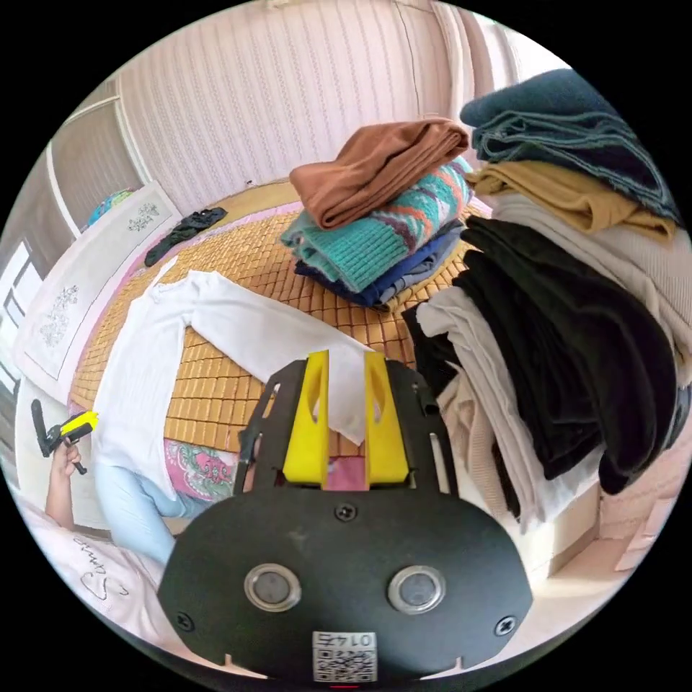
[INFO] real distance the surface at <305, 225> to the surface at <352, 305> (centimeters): 17
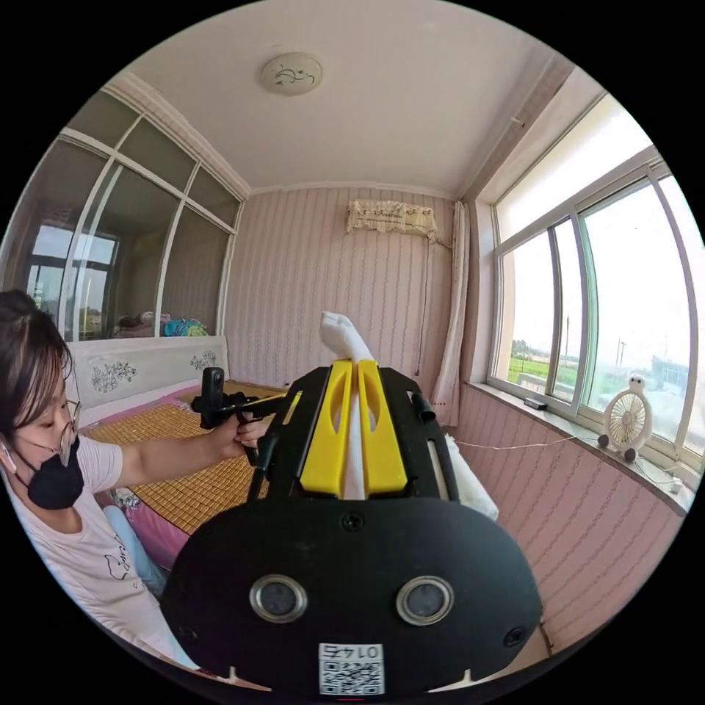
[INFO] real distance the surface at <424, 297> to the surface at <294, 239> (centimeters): 171
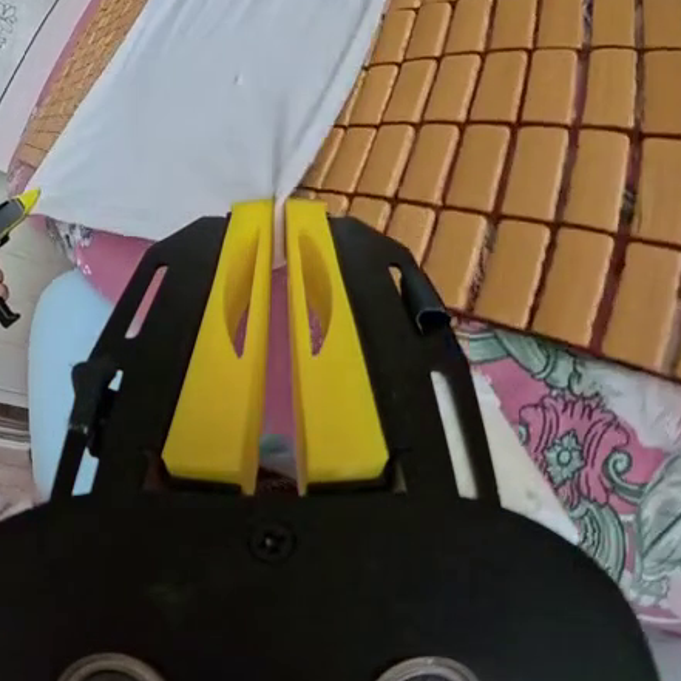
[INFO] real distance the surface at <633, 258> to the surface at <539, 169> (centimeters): 6
